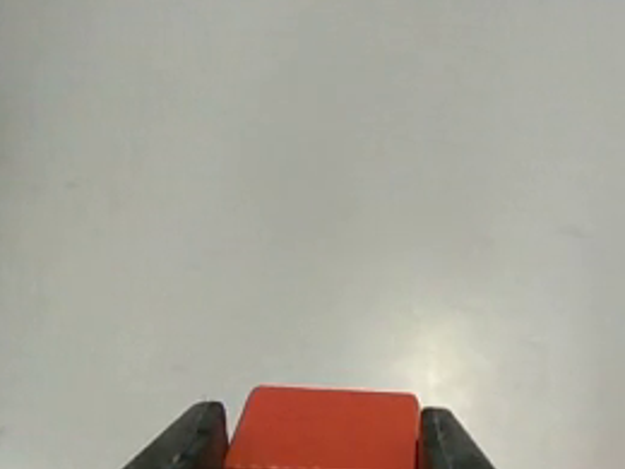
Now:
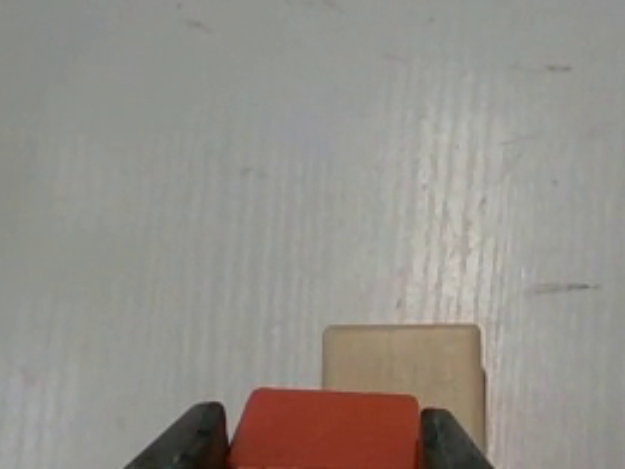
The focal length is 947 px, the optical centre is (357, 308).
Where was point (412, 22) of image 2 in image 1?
out of view
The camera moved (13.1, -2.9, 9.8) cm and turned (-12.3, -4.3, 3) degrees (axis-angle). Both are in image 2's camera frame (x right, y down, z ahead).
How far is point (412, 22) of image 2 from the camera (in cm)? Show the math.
In image 1: out of view, so can't triangulate
Depth by eye ≈ 27.2 cm
